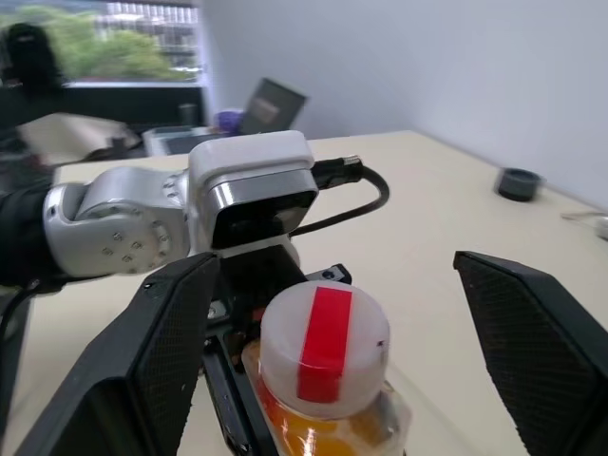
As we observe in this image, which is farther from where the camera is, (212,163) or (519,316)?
(212,163)

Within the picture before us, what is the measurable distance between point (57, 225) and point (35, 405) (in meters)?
0.14

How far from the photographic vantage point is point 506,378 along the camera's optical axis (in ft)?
0.26

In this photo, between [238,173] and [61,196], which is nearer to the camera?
[238,173]

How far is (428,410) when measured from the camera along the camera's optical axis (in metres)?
0.27

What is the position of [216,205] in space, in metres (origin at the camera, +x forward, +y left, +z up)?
(0.138, 0.031, 0.009)

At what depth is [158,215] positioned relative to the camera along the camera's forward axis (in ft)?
0.71

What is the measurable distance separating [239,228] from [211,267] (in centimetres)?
6.0

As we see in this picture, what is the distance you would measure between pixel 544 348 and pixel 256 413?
0.09 m

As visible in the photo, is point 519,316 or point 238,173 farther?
point 238,173

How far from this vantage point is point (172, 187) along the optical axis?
0.752ft

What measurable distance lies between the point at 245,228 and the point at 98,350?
0.328 ft

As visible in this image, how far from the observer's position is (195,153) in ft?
0.49

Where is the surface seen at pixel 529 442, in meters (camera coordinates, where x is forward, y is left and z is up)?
(0.072, -0.045, -0.041)

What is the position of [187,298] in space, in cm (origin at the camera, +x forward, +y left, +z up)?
(7.9, 2.4, -1.5)

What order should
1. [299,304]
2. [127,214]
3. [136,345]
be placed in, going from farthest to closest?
[127,214] > [299,304] > [136,345]

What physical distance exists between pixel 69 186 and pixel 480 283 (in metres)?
0.23

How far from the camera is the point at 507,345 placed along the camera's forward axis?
0.262ft

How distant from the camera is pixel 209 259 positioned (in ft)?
0.32

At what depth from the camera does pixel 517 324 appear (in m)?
0.08

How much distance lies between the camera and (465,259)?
10.1cm

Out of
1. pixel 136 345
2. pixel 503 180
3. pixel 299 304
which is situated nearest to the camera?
pixel 136 345
